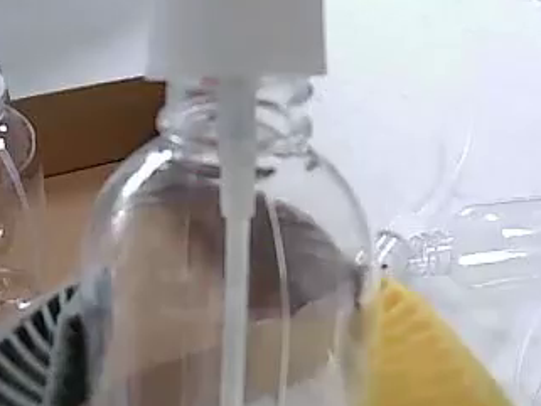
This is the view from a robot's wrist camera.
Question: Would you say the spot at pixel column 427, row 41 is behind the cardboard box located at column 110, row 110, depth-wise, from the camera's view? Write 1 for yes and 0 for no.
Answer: 1

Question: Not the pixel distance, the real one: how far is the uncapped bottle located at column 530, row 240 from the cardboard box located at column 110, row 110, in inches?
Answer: About 8.6 in, straight-line.

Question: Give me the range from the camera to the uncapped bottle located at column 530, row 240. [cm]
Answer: About 40.0 cm from the camera.

